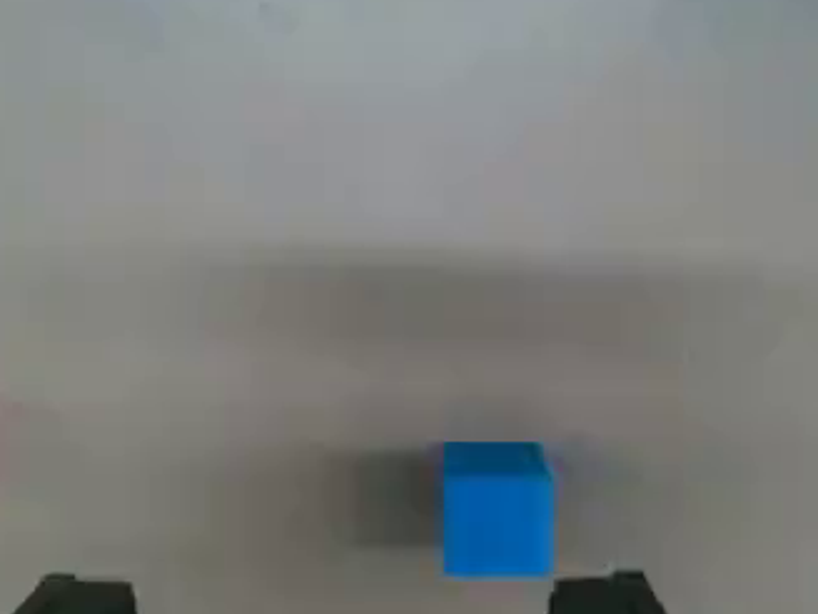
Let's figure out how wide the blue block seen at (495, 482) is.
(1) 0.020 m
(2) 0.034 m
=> 2
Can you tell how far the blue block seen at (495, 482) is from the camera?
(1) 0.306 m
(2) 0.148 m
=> 1
